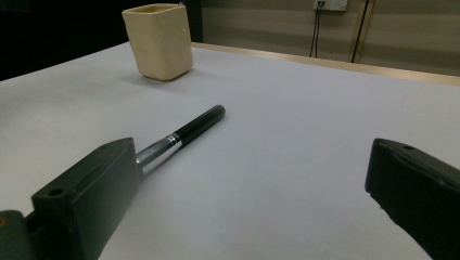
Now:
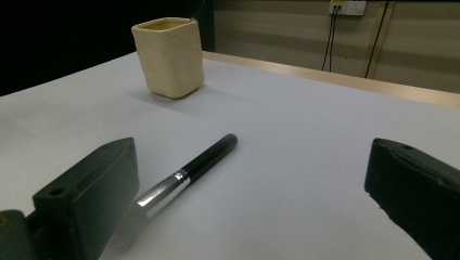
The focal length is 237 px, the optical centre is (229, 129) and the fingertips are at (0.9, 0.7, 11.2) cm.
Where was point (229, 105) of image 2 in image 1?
[217, 85]
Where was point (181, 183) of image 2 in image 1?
[174, 145]
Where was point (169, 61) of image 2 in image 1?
[159, 43]
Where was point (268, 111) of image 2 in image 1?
[254, 88]
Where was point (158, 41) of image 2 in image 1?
[148, 23]
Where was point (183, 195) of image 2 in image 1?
[176, 156]
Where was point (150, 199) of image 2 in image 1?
[145, 157]
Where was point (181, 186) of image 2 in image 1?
[174, 148]
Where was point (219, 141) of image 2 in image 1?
[208, 110]
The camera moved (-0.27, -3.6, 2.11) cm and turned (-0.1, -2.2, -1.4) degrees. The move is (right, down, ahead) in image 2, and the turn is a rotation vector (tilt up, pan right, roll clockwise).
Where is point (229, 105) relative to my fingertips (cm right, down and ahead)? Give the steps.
In image 1: (217, 85)
Lens distortion: small
Corrected for the turn = (217, 85) rotated by (0.1, 2.2, 1.4) degrees = (227, 84)
Shift in y = 84 − 105 = -21 px
Pixels from centre = 84 − 129 = -45 px
Depth = (focal length × move down − pixels from centre × move ahead) ÷ shift = (237 × (-3.6) − (-45) × 2.11) ÷ (-21) = (-853.2 − (-94.95)) ÷ (-21) = -758.25 ÷ (-21) = 36.1 cm
Right of the camera = (x − centre x) × depth ÷ focal length = (229 − 229) × 36.1 ÷ 237 = 0.0 cm
Down from the camera = (y − centre y) × depth ÷ focal length = (105 − 129) × 36.1 ÷ 237 = -3.7 cm
Offset = (right, down, depth) − fingertips = (0.0, -3.7, 36.1) − (0.9, 0.7, 11.2) = (-0.9, -4.4, 24.9) cm
Between the fingers? no
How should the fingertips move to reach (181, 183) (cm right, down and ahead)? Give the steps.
In image 1: (174, 145)
Lens distortion: small
Corrected for the turn = (174, 145) rotated by (0.1, 2.2, 1.4) degrees = (183, 143)
Shift in y = 143 − 183 = -40 px
Pixels from centre = 143 − 129 = 14 px
Depth = (focal length × move down − pixels from centre × move ahead) ÷ shift = (237 × (-3.6) − 14 × 2.11) ÷ (-40) = (-853.2 − 29.54) ÷ (-40) = -882.74 ÷ (-40) = 22.1 cm
Right of the camera = (x − centre x) × depth ÷ focal length = (181 − 229) × 22.1 ÷ 237 = -4.5 cm
Down from the camera = (y − centre y) × depth ÷ focal length = (183 − 129) × 22.1 ÷ 237 = 5.0 cm
Offset = (right, down, depth) − fingertips = (-4.5, 5.0, 22.1) − (0.9, 0.7, 11.2) = (-5.4, 4.3, 10.9) cm
Between the fingers? no
